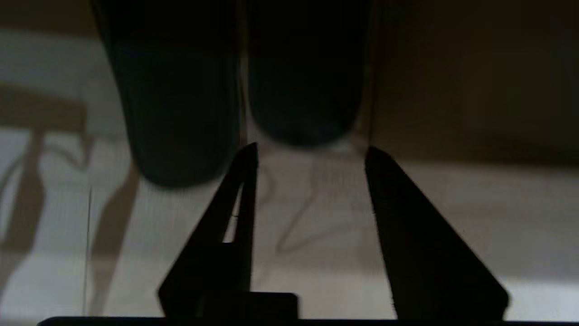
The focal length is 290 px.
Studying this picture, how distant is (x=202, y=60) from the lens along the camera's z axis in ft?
0.69

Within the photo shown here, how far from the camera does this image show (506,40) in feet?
0.90

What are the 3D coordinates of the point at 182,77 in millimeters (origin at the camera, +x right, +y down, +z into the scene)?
(-80, -63, 212)

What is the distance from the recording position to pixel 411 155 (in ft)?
0.97

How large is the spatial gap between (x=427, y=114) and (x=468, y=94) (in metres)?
0.04

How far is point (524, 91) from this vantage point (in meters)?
0.29

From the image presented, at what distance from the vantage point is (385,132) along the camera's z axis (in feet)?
0.95

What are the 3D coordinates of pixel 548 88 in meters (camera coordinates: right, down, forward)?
(0.255, -0.075, 0.286)

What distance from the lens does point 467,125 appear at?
0.957ft

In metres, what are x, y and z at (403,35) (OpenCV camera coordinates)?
(0.106, -0.121, 0.272)

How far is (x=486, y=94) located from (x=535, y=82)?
5.0cm

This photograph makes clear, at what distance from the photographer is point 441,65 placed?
0.28 m

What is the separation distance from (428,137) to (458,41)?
3.71 inches

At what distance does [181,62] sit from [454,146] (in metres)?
0.27

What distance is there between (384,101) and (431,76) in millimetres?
51

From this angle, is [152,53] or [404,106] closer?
[152,53]

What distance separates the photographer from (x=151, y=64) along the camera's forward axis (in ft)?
0.69

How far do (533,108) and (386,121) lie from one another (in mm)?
150

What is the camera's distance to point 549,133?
0.970 ft
